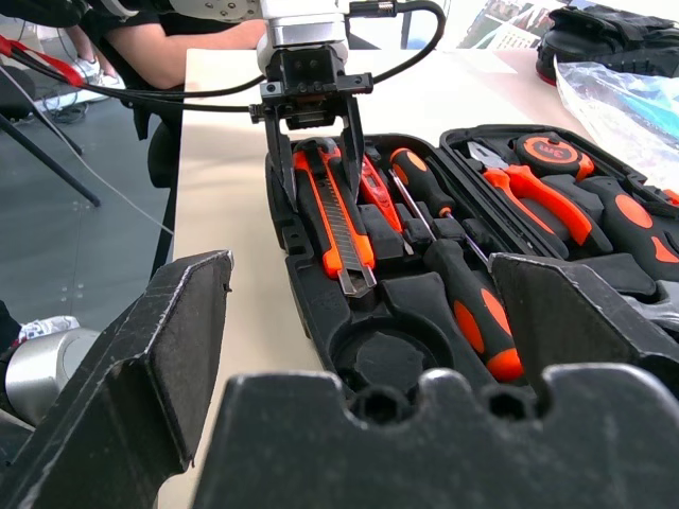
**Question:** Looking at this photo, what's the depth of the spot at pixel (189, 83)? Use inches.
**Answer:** 19.7 in.

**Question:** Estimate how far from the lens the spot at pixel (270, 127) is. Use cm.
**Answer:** 26.9 cm.

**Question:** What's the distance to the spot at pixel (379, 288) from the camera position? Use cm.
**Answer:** 23.2 cm.

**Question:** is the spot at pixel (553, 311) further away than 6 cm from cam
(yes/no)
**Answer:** Yes.

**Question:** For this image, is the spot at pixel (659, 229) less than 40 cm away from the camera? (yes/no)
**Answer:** Yes.

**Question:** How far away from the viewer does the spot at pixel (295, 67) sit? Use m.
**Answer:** 0.253 m.

